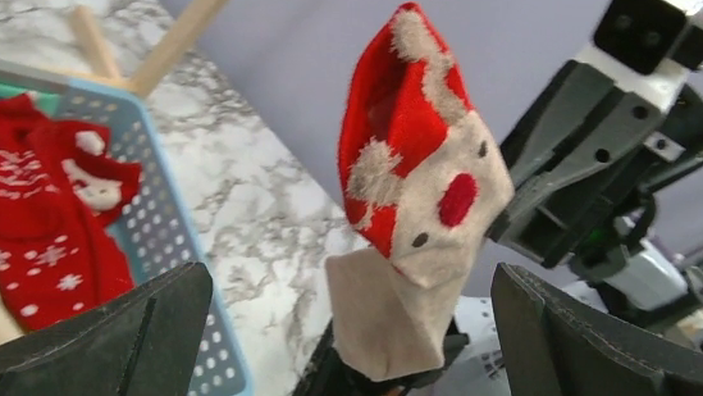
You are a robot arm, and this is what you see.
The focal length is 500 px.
[request] If the goal is to get the basket near (155, 235) nearer the photo's vertical midline, should I tap its left or right side?
[reply] left
[request] After exchanging the two side halves of this picture, would the right half contain the part of the basket near (155, 235)?
[reply] yes
